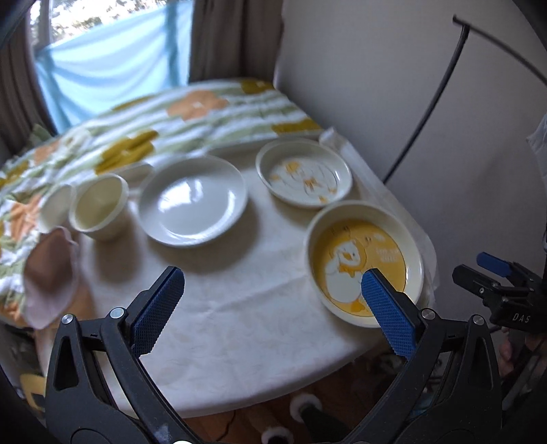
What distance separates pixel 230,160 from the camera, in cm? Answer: Approximately 39.7 cm.
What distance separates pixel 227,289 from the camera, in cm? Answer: Approximately 25.5 cm.
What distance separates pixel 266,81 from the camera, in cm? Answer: Approximately 119.6 cm.
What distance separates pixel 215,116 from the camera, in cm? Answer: Approximately 84.0 cm.
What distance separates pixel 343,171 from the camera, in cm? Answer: Approximately 39.8 cm.
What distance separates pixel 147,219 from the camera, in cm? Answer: Approximately 28.5 cm.
